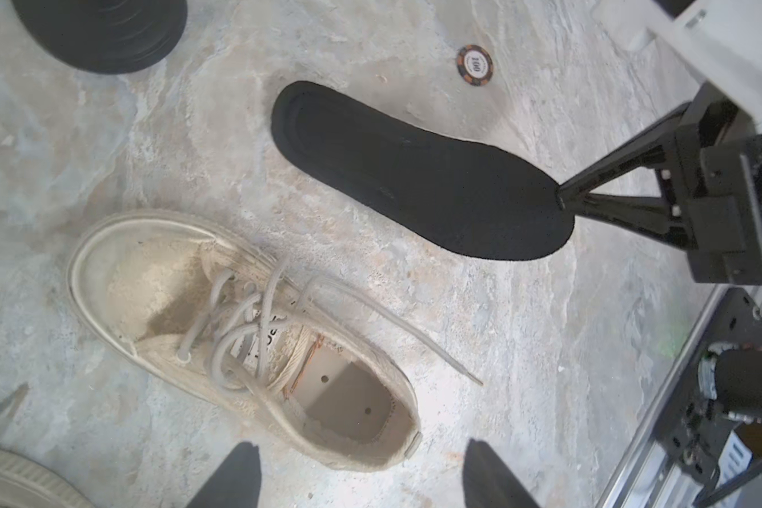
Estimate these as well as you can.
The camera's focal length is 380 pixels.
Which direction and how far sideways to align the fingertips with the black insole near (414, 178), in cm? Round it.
Right 4cm
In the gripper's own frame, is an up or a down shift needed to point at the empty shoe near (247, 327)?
Down
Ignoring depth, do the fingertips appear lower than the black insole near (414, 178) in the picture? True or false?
True
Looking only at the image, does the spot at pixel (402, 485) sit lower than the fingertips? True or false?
True
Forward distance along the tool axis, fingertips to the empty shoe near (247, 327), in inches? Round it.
About 4in
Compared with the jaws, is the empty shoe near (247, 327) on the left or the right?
Left
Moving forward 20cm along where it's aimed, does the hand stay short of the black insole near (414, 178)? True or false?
True
